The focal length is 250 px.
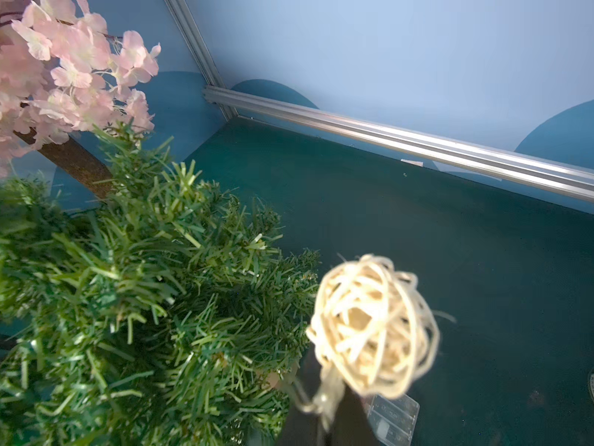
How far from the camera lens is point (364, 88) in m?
0.480

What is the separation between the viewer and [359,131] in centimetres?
51.4

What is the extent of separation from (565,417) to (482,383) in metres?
0.079

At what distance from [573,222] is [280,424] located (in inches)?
20.12

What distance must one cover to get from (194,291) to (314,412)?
132mm

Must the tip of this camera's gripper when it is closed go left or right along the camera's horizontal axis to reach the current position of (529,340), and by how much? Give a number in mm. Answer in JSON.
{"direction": "right", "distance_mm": 294}

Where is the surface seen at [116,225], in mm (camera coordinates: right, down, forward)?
(-100, 1, 149)

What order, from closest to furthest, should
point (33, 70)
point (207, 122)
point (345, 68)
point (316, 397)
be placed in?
point (316, 397) → point (33, 70) → point (345, 68) → point (207, 122)

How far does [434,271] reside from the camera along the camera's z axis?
0.386 m

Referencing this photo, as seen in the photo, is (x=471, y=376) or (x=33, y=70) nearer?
(x=471, y=376)

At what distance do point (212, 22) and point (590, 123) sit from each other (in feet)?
2.488

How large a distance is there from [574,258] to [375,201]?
1.021ft

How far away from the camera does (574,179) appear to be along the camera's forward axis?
1.070 ft

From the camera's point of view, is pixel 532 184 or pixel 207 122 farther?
pixel 207 122

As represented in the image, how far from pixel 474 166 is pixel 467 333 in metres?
0.256

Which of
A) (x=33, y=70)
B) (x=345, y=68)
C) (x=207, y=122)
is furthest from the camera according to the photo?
(x=207, y=122)

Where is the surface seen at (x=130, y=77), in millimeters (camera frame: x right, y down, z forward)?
(-217, -178, 339)

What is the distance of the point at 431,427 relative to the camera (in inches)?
11.44

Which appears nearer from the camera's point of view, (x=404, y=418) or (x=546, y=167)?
(x=404, y=418)

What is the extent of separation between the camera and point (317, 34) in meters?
0.462

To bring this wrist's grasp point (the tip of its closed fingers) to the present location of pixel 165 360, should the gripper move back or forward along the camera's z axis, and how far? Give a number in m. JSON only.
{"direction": "forward", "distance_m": 0.066}

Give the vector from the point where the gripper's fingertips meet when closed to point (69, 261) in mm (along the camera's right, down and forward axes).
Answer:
(-130, -27, 49)

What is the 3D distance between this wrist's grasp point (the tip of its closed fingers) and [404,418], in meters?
0.292

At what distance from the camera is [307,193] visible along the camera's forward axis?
21.75 inches

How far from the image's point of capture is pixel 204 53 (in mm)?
689

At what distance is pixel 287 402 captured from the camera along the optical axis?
192 millimetres

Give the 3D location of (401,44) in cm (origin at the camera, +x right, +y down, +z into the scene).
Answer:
(17.1, -27.2, 38.2)
